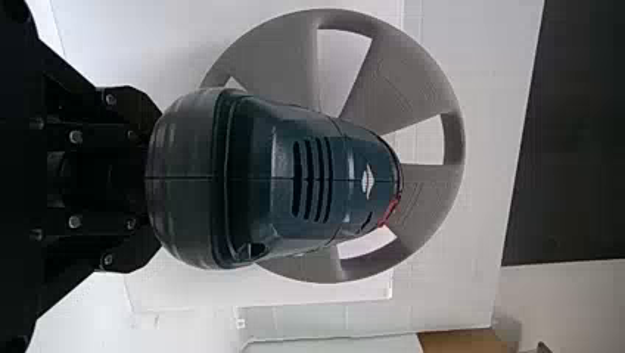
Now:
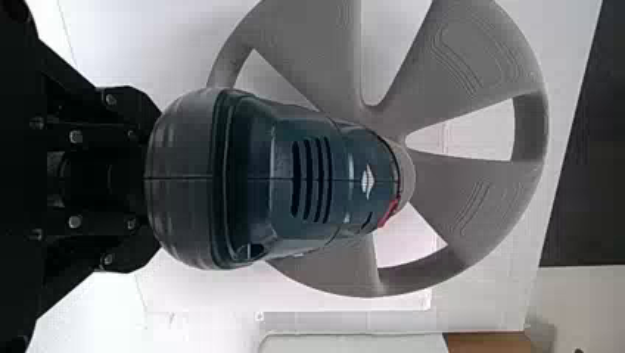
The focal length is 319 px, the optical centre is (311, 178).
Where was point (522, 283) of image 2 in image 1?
[487, 281]
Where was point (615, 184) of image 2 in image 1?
[563, 187]
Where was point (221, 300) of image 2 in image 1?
[204, 297]
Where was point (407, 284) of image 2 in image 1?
[365, 271]
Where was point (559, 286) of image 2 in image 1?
[521, 283]
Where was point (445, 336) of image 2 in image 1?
[419, 336]
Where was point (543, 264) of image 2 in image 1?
[506, 262]
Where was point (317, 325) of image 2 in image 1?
[297, 330]
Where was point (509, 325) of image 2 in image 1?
[477, 321]
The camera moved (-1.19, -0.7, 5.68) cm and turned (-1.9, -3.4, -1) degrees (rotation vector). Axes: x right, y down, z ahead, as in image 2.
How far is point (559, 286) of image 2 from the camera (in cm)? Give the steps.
Same point in image 1: (521, 283)
Lens distortion: small
Corrected for the turn = (521, 283) rotated by (1.9, 3.4, 1) degrees = (545, 279)
Disparity in x = 545 - 559 = -14 px
Pixels from centre = 545 - 311 = 234 px
Depth = (focal length × move right - pixels from centre × move ahead) / disparity = (319 × (-1.19) - 234 × 5.68) / (-14) = (-379.61 - 1329.12) / (-14) = -1708.73 / (-14) = 122.1 cm
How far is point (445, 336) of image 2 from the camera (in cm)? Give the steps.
Same point in image 1: (419, 336)
Lens distortion: small
Corrected for the turn = (419, 336) rotated by (1.9, 3.4, 1) degrees = (436, 328)
Disparity in x = 436 - 445 = -9 px, too small to triangulate
Estimated depth ≈ 119.9 cm
